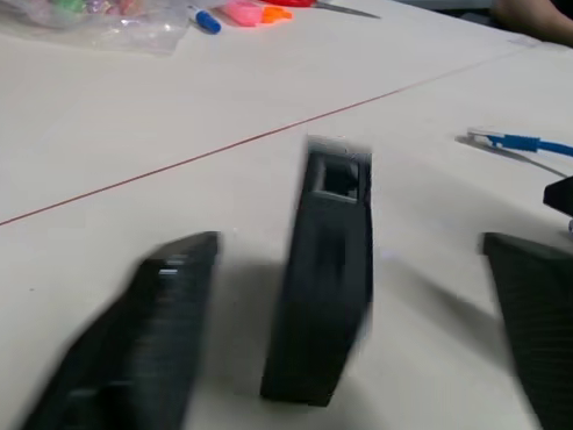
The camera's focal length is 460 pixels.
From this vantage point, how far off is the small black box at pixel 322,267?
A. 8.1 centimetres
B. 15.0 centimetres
A
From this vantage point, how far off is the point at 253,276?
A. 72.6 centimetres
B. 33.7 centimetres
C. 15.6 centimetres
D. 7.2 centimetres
C
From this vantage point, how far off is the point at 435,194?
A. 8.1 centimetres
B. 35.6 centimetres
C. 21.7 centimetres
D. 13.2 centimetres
C
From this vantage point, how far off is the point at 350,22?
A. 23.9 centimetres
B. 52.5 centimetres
B
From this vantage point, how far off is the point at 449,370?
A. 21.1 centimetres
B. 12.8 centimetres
B
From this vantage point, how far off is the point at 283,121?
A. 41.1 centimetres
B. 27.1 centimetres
B
